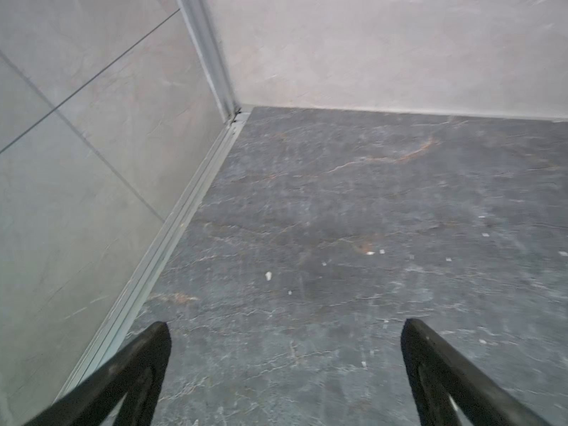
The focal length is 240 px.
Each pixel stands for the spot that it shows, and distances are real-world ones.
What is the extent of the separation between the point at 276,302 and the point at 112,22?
0.385m

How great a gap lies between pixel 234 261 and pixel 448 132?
15.10 inches

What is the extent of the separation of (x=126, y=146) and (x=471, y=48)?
528 mm

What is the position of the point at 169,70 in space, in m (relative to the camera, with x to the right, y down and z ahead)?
(-0.189, -0.222, 0.387)

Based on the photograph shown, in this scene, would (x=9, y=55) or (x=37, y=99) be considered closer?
(x=9, y=55)

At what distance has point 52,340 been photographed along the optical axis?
29.3 centimetres

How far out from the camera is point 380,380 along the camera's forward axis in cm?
23.1

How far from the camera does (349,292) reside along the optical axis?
27.7cm

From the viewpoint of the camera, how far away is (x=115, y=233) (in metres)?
0.347

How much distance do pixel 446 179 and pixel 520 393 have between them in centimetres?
22.9

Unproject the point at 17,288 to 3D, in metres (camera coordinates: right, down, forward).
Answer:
(-0.275, 0.073, 0.254)

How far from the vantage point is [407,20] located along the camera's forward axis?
342 millimetres

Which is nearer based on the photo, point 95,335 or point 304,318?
point 304,318

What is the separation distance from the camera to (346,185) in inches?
14.09

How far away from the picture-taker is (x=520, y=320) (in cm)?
23.6

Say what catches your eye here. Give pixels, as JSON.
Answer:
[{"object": "aluminium rail", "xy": [167, 236]}]

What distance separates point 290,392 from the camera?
239 millimetres

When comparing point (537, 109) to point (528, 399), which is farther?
point (537, 109)
